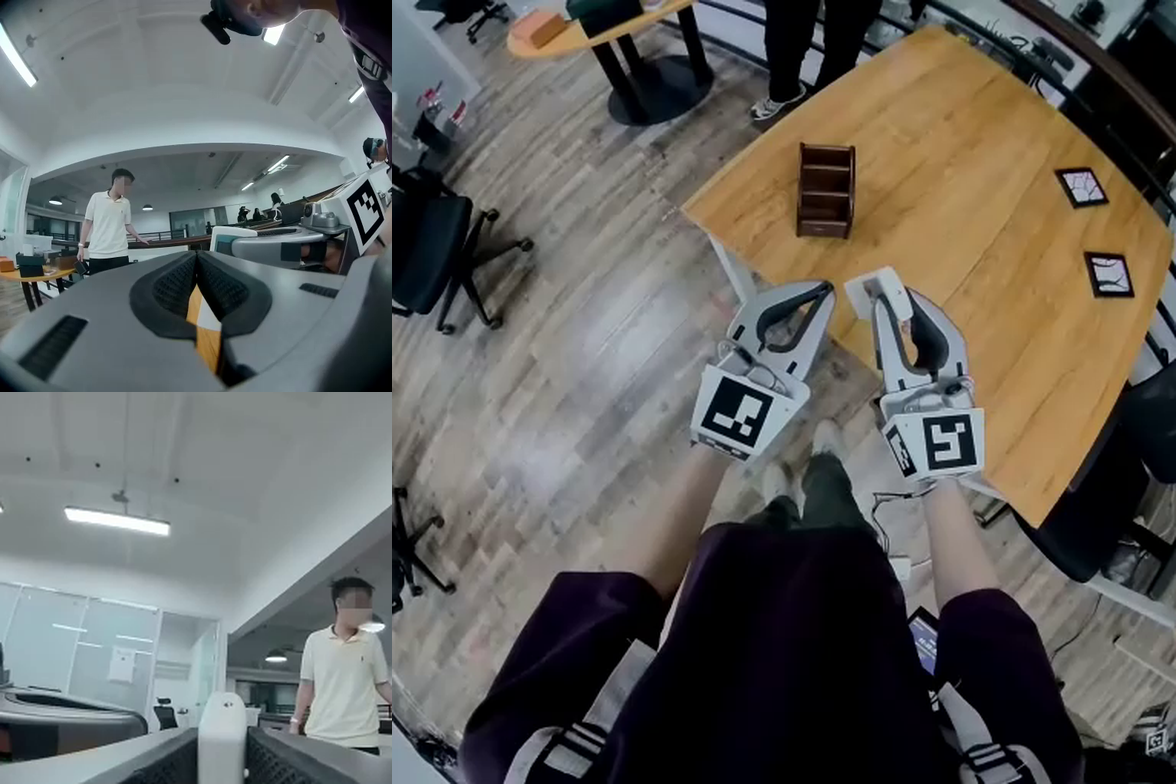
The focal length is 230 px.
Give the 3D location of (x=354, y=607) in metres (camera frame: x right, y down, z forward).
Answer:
(0.808, 0.089, 1.014)

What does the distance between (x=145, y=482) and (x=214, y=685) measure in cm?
325.4

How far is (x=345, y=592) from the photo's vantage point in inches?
41.59

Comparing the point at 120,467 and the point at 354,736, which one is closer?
the point at 354,736

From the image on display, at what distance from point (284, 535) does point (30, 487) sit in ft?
13.164

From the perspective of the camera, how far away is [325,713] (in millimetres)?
948

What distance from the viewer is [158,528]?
2.857 meters

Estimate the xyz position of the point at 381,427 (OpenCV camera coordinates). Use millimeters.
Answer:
(1294, -1207, 1193)

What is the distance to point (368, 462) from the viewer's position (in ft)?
4.400

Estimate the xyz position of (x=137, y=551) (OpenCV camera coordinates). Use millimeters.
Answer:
(-1001, -636, 3966)

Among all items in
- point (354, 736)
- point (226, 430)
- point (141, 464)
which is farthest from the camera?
point (141, 464)

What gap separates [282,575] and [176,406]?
7.358ft

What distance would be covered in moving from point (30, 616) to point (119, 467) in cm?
265.8

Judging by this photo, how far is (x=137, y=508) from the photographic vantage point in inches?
143.84

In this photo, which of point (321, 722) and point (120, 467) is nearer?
point (321, 722)

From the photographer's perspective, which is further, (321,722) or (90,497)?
(90,497)

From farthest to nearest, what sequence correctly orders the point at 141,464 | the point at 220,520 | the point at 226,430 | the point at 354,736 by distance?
1. the point at 220,520
2. the point at 141,464
3. the point at 226,430
4. the point at 354,736

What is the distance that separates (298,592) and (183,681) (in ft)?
8.331

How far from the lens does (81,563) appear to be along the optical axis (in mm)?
3735

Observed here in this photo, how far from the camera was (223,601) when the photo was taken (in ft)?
12.854

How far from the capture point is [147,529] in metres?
2.898

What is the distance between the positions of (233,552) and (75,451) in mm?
3020

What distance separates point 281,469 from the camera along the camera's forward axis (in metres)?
2.746
